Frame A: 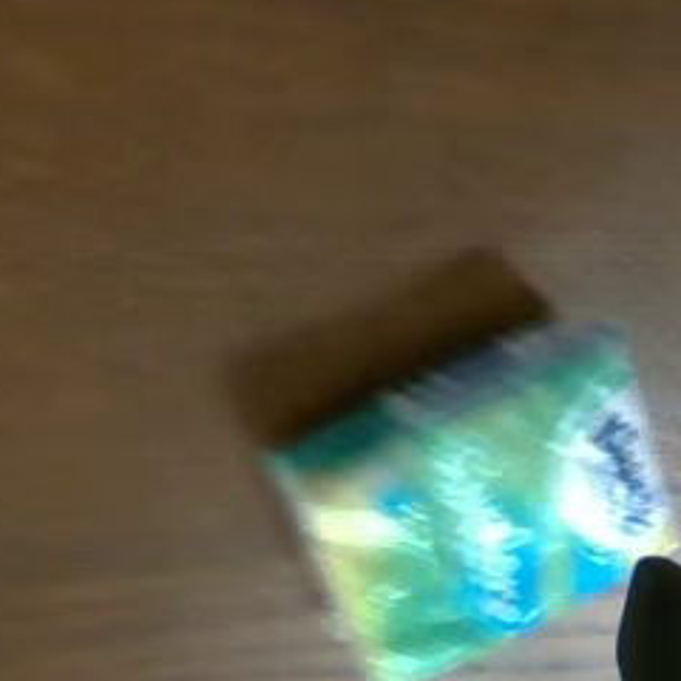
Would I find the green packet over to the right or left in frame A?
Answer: right
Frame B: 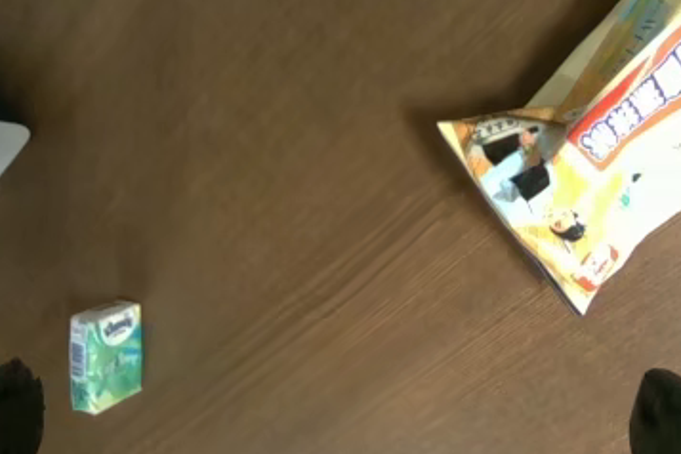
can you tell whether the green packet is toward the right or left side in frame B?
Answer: left
